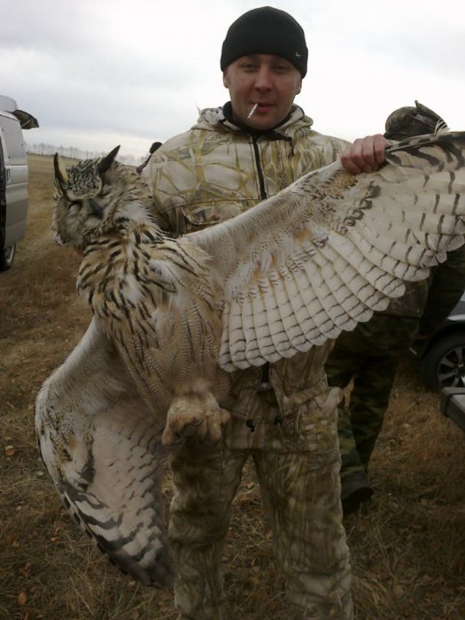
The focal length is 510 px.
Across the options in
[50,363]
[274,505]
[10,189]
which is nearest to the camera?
[274,505]

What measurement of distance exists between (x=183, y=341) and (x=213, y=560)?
4.26ft

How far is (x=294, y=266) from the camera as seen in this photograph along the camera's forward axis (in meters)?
2.09

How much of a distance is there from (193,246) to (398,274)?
84 centimetres

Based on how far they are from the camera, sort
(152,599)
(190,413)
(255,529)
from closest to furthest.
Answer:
(190,413) → (152,599) → (255,529)

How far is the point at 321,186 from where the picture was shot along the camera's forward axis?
1.98 m

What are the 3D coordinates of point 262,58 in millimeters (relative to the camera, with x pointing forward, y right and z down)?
(2332, 137, -1141)

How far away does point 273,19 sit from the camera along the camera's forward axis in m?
2.34

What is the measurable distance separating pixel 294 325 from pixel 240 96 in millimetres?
1129

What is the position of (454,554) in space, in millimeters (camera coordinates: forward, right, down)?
(3773, 1635, 1794)

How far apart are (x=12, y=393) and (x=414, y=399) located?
4795 mm

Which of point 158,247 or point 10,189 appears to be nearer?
point 158,247

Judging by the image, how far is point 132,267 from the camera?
2104 millimetres

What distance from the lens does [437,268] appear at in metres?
4.00

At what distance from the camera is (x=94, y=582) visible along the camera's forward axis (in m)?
3.59

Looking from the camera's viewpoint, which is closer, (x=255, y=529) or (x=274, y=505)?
(x=274, y=505)

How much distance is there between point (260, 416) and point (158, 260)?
2.84 ft

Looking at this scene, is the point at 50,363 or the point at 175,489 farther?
the point at 50,363

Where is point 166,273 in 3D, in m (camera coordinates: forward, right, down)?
(2.08, -0.27, -0.15)

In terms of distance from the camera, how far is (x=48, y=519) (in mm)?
4176

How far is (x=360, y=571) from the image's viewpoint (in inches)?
148

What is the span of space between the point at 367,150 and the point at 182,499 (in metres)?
1.83

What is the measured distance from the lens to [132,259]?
211cm
